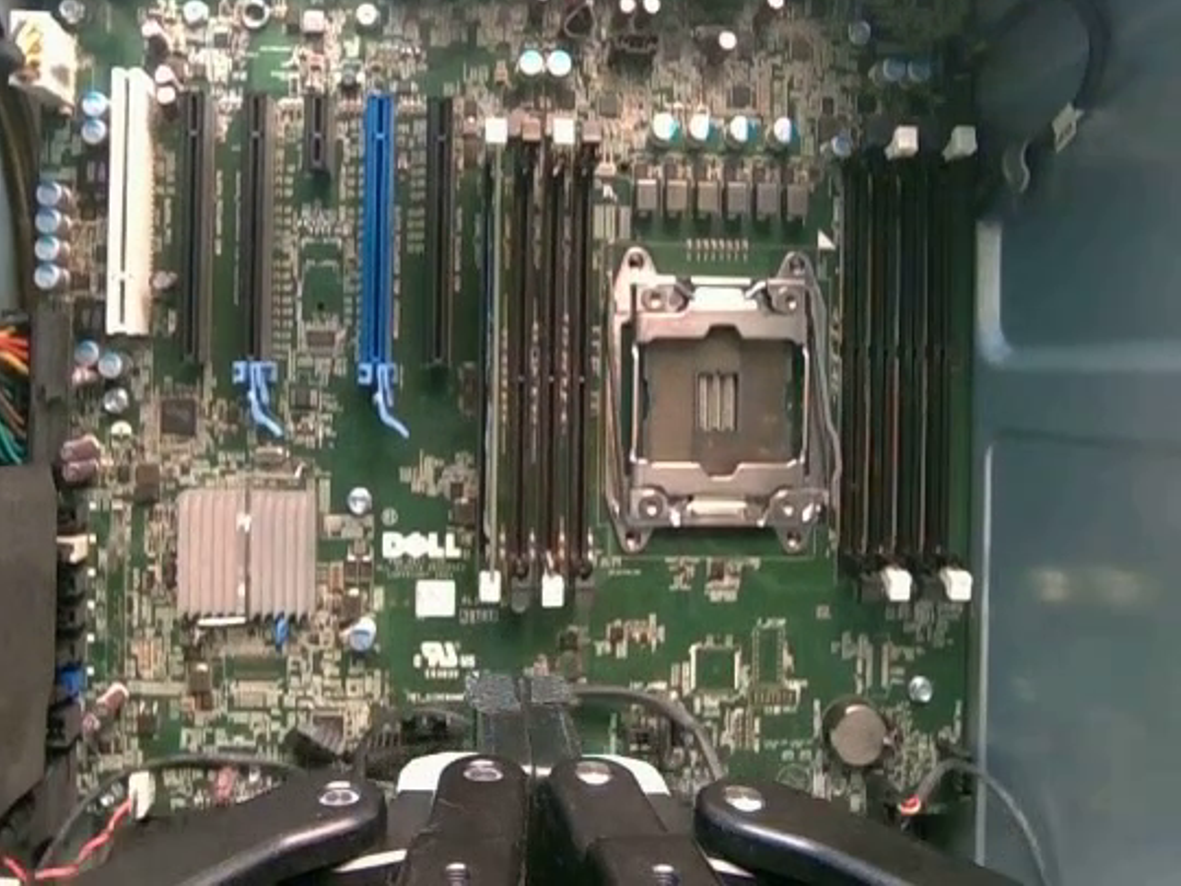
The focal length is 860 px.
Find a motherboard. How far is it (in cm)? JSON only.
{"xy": [477, 296], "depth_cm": 29.6}
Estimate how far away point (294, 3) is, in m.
0.294
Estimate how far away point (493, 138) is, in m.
0.278
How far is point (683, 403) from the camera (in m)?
0.295
